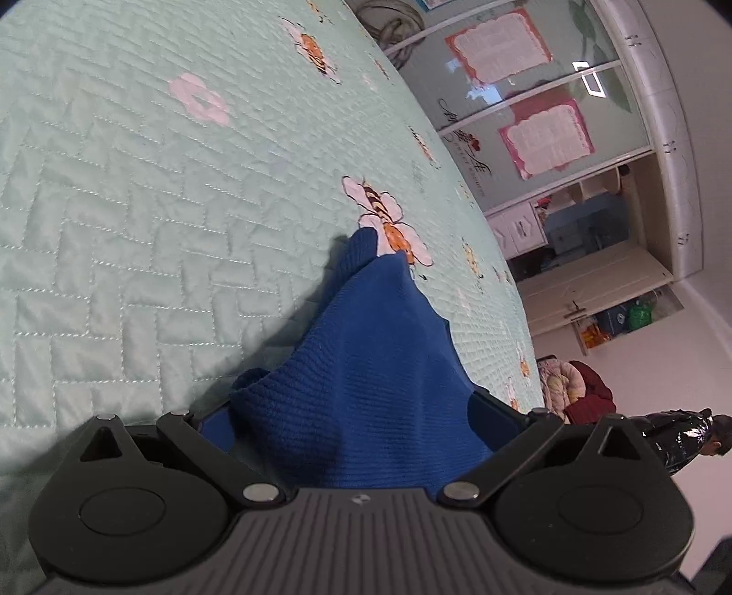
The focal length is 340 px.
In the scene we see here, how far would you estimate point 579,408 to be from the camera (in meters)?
1.49

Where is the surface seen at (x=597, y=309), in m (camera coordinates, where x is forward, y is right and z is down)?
(2.353, 1.991, -0.003)

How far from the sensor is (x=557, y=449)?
0.252ft

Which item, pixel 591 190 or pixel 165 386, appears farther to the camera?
pixel 591 190

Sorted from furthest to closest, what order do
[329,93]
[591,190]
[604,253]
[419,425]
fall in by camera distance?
[604,253], [591,190], [329,93], [419,425]

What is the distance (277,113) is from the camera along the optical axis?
9.76 inches

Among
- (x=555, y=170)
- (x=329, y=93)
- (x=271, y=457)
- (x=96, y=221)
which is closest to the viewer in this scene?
(x=96, y=221)

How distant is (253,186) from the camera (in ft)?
0.64

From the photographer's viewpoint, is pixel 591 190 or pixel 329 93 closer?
pixel 329 93

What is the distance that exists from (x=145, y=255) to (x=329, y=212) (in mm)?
172

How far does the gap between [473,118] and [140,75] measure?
7.548 ft

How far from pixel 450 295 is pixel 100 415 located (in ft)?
1.51

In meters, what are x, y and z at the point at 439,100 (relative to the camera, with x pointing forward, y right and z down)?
(1.910, 0.529, -1.395)

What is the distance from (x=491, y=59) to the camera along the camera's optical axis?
1644 millimetres

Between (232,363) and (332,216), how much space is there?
0.17m

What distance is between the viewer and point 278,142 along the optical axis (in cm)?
23.7

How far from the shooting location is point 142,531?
4.2 centimetres

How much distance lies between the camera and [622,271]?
8.115ft

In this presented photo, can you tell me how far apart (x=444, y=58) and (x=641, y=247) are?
2.62m

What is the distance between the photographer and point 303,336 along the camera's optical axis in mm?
190

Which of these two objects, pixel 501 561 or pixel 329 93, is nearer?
pixel 501 561

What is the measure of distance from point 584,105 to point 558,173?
57.0 centimetres

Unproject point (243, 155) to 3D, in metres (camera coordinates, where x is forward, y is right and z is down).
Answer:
(0.194, -0.075, -0.099)
